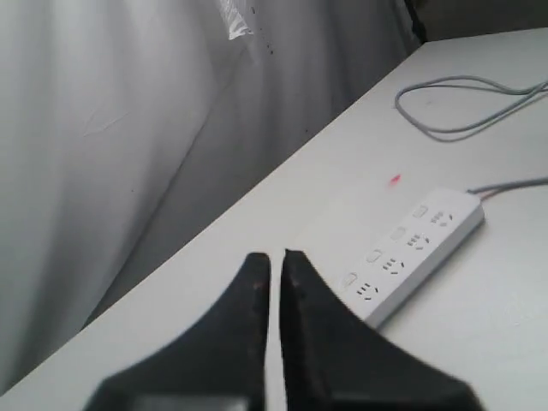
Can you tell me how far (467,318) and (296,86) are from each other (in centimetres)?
87.8

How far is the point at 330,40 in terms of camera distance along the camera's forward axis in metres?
1.227

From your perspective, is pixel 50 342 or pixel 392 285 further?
pixel 50 342

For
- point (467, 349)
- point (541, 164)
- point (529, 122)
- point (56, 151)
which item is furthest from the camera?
point (56, 151)

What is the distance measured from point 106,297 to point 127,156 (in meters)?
0.321

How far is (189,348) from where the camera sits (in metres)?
0.066

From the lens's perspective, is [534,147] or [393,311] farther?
[534,147]

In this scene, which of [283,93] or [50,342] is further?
[283,93]

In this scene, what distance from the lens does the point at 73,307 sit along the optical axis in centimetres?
91.3

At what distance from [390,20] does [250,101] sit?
57.9 cm

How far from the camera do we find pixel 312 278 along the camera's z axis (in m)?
0.099

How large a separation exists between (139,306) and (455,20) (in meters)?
1.022

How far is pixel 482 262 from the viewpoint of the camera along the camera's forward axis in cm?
45.5

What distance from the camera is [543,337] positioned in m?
0.366

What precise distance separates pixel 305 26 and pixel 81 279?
85.7 centimetres

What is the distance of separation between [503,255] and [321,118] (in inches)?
33.41

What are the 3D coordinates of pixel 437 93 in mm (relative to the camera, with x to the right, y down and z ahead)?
(307, -172, 787)

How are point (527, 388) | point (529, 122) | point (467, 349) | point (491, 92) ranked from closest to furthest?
point (527, 388) → point (467, 349) → point (529, 122) → point (491, 92)

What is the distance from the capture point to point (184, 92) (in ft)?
3.272

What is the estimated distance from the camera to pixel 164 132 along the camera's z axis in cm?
98.1

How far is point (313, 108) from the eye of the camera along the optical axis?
122.6 cm

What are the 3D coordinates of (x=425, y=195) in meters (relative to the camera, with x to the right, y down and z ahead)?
(0.210, 0.012, 0.581)

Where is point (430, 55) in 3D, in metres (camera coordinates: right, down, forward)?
(0.350, -0.291, 0.942)
